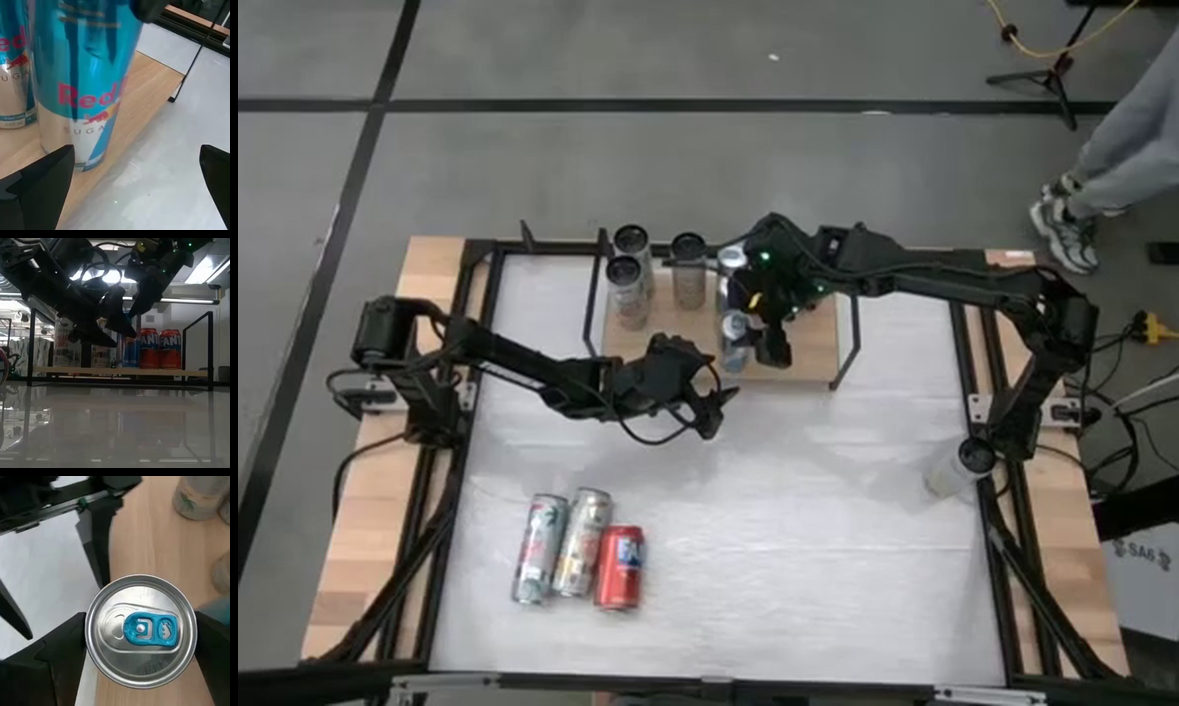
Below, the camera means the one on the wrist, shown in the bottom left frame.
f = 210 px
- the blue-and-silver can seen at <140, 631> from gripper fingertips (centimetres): 2
